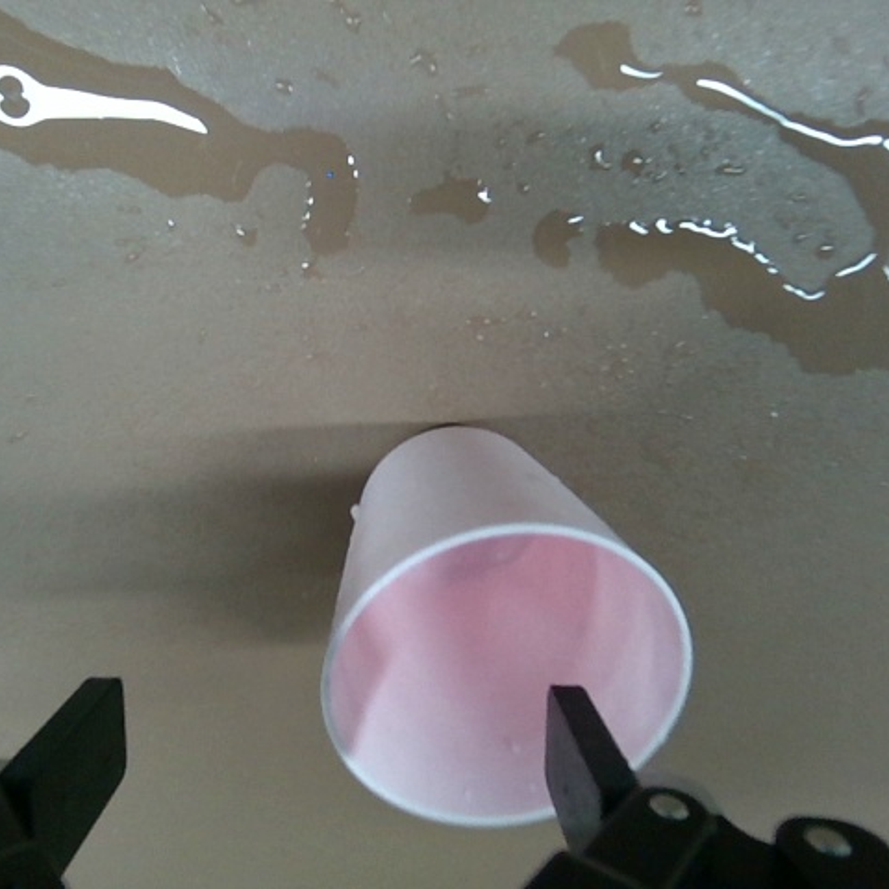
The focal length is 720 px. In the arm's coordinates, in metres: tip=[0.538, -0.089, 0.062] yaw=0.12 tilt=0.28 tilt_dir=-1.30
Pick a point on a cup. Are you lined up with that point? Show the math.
Cup: at (436, 675)
Going straight down, the gripper lands at: (336, 723)
Gap right in the image ≈ 0.027 m
Gap up in the image ≈ -0.011 m, ignoring height (the point only appears above the landing spot because of the viewpoint)
Image right, in the arm's axes = (cos(yaw), sin(yaw)) = (cos(0.12), sin(0.12)) = (0.993, 0.120)
Image up, in the arm's axes = (-sin(yaw), cos(yaw)) = (-0.120, 0.993)
Move = gap right · image right + gap up · image up = 0.027 · (0.993, 0.120) + (-0.011) · (-0.120, 0.993) = (0.028, -0.008) m
Target = tip + move = (0.538, -0.089) + (0.028, -0.008) = (0.566, -0.097) m
Distance to move = √(0.028² + (-0.008)²) = 0.029 m
Lined up (within 0.02 m)? 0.029 ≥ 0.02, so no
